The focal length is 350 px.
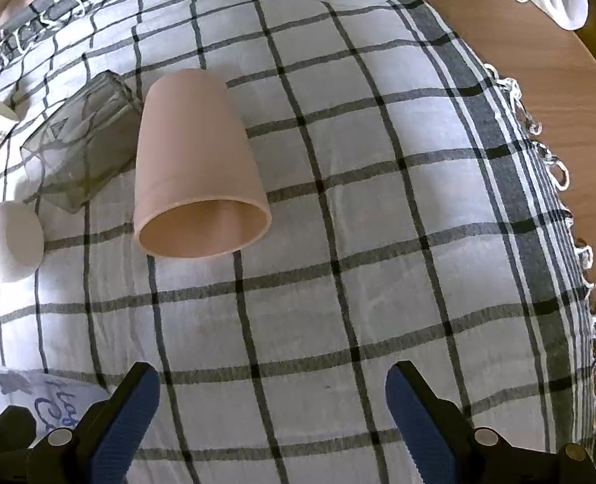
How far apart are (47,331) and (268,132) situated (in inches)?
8.96

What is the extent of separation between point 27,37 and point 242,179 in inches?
17.64

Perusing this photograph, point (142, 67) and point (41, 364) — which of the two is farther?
point (142, 67)

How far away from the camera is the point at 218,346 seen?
20.1 cm

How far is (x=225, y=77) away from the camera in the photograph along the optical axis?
0.25 m

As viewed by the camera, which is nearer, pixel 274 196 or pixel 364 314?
pixel 364 314

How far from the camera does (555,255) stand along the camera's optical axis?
192 millimetres

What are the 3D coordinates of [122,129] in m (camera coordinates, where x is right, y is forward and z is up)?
(-0.117, 0.207, 0.079)

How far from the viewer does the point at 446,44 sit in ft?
0.78

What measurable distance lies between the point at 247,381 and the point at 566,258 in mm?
231

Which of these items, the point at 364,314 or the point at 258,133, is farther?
the point at 258,133

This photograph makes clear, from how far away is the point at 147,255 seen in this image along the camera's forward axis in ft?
0.72

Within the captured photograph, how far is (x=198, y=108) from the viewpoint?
0.581ft

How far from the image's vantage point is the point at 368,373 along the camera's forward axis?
7.44 inches

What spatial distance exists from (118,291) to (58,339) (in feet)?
0.23

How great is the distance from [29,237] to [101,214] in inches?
2.47

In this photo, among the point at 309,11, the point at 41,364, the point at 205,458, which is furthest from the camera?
the point at 309,11

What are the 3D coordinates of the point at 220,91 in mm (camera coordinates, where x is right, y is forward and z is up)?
(-45, 194, 92)

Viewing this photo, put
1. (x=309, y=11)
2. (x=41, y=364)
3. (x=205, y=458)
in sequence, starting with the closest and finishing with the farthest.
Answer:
(x=205, y=458) < (x=41, y=364) < (x=309, y=11)

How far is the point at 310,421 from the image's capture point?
7.26 inches

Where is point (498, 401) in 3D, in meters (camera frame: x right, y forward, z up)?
(0.128, 0.175, -0.095)

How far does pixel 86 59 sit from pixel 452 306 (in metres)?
0.40

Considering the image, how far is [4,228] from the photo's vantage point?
18.1 cm
